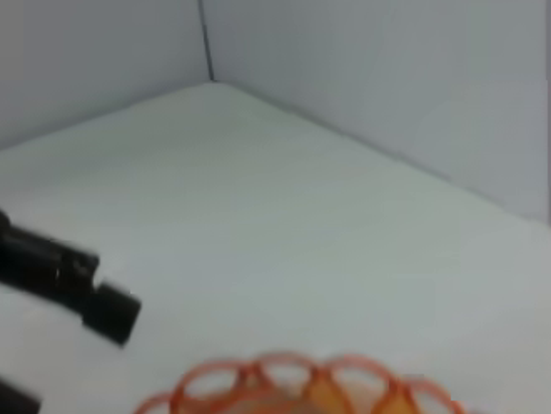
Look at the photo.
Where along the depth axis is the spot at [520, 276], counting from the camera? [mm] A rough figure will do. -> 529 mm
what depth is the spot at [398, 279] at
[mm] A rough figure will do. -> 542 mm
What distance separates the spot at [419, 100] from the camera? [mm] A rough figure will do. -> 628 mm
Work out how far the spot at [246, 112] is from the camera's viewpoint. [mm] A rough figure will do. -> 793 mm
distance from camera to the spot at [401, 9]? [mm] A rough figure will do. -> 612 mm
